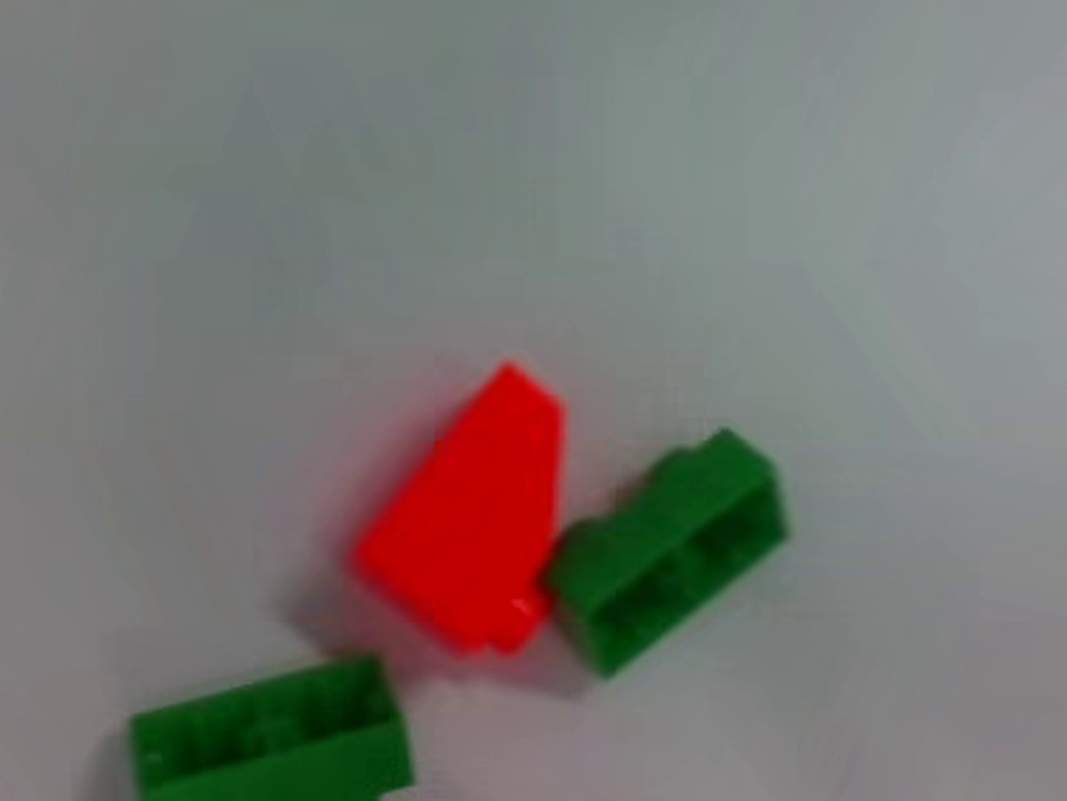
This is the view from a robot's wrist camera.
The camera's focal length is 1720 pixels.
Question: Can you estimate how wide the green block near column 668, row 549 actually is? Tell me briefly.
Answer: About 1.7 centimetres.

Question: How big is the green block near column 668, row 549 along its longest side? Tell me briefly.
Answer: Probably 3.2 centimetres.

Question: What's the as-the-crow-flies distance from the red wedge near column 469, row 512 to the green block near column 668, row 549? Tell me briefly.
Answer: About 2.4 centimetres.

Question: What depth would a depth sensor at the camera report for the red wedge near column 469, row 512? Tell me briefly.
Answer: 20.9 centimetres from the camera.

